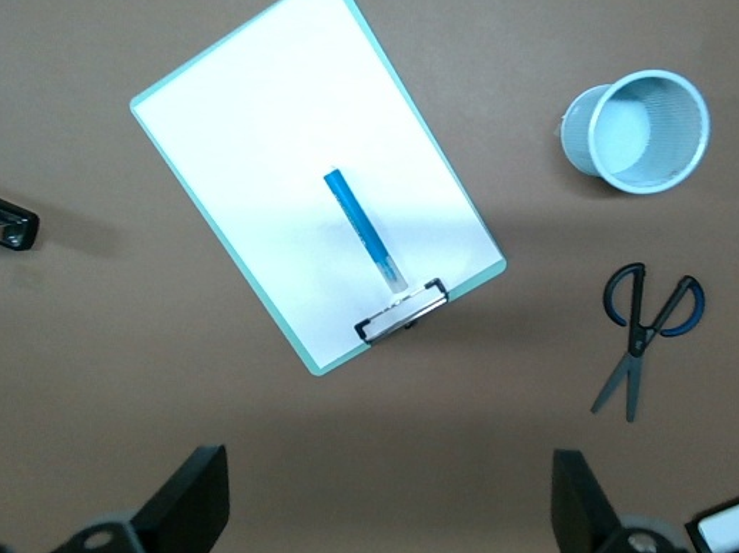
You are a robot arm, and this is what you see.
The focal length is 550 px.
Left of the end effector or right of it, where's the clipboard at (x=296, y=97)? Reply in plain English.
Answer:
The clipboard at (x=296, y=97)? left.
Left of the end effector or right of it, where's the blue marker at (x=334, y=178)? Reply in plain English.
Answer:
The blue marker at (x=334, y=178)? left.
Quick check: fingertips to the blue marker at (x=334, y=178), along the approach axis, how far? Reply in plain English.
Answer:
About 34.5 cm.
How far forward is the clipboard at (x=296, y=97), measured from the fingertips along where the gripper points? Reply in plain English.
Answer:
Approximately 35.3 cm.
Which direction along the image's vertical axis must the gripper shift to point at the blue marker at (x=334, y=178)? Reply in plain English.
Answer:
Up, toward the blue marker at (x=334, y=178).
